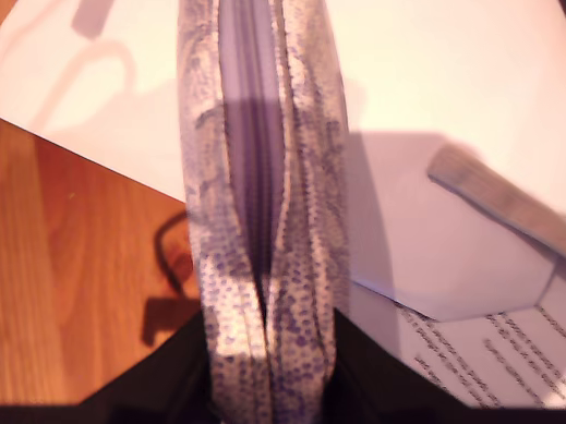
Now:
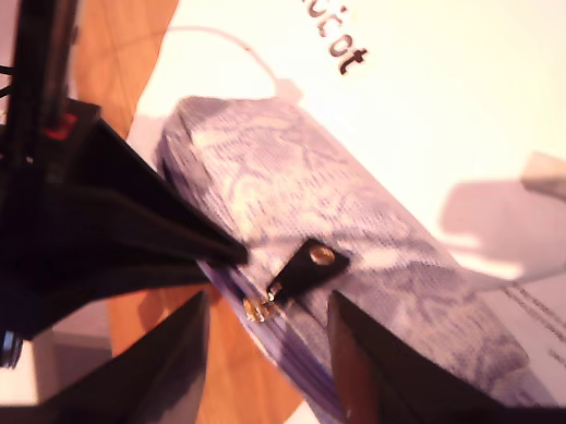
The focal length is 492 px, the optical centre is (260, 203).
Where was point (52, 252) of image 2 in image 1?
out of view
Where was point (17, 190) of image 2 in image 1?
out of view
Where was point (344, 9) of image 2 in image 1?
out of view
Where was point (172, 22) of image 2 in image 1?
out of view
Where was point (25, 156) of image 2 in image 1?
out of view
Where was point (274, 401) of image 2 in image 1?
hidden
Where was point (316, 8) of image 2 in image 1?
out of view
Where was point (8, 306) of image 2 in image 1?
out of view
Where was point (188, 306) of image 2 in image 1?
on the gripper
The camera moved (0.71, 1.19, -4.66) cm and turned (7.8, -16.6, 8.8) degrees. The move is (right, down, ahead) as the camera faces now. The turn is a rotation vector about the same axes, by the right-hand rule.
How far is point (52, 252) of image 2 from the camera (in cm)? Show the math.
Match in image 1: out of view, so can't triangulate
Depth by eye ≈ 17.4 cm
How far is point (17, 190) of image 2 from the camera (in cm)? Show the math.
Match in image 1: out of view, so can't triangulate
Depth by eye ≈ 16.2 cm
